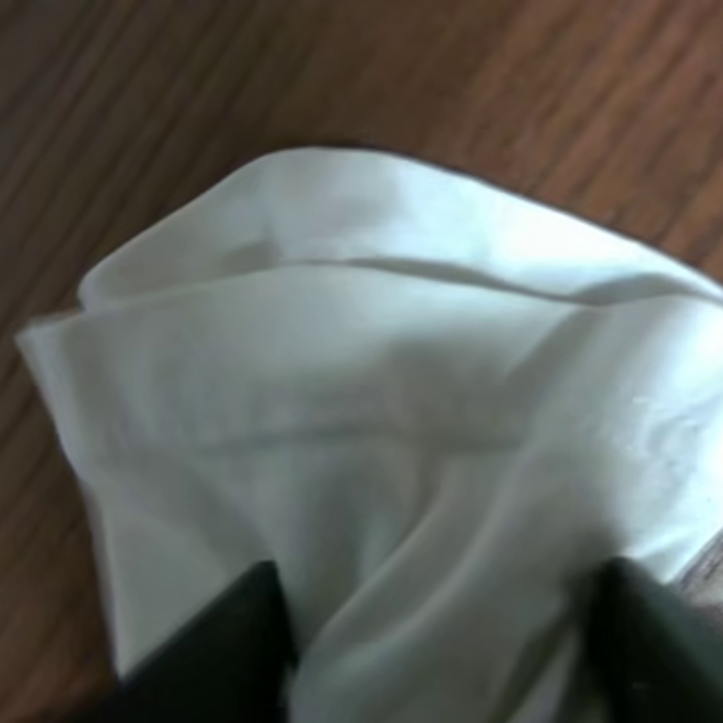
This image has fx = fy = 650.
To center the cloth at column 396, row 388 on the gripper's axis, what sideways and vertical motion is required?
Left by 0.6 centimeters; up by 2.9 centimeters
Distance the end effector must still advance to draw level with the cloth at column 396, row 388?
Around 1.0 centimeters
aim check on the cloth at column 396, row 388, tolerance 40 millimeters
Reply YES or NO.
YES
